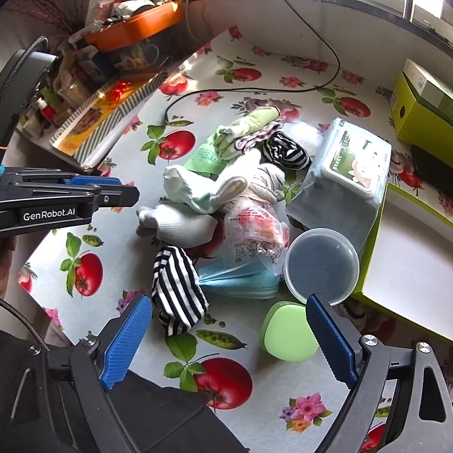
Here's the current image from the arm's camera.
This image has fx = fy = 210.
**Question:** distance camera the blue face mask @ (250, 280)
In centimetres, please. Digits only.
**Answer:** 21.4

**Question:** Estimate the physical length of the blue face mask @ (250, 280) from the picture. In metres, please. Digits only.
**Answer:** 0.083

